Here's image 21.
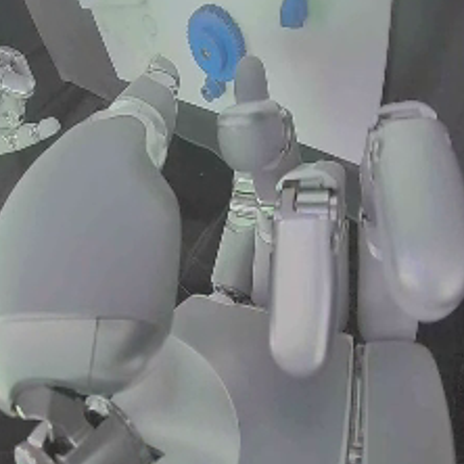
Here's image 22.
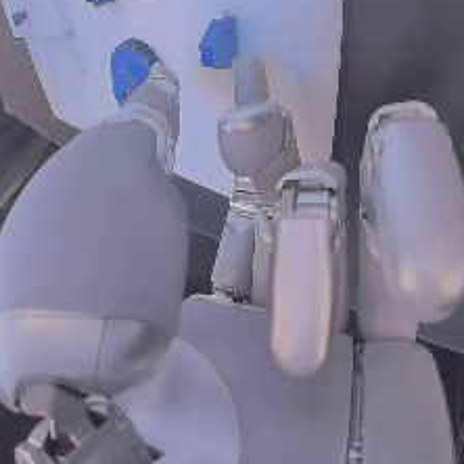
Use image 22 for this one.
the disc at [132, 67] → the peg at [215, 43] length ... 8 cm.
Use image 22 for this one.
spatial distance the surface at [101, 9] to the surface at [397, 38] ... 20 cm.
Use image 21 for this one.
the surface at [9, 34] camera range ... 81 cm.
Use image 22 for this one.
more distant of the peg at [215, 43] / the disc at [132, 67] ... The disc.
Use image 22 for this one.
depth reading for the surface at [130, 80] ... 18 cm.
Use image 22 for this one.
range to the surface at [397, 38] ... 10 cm.
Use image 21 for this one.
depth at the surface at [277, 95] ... 23 cm.
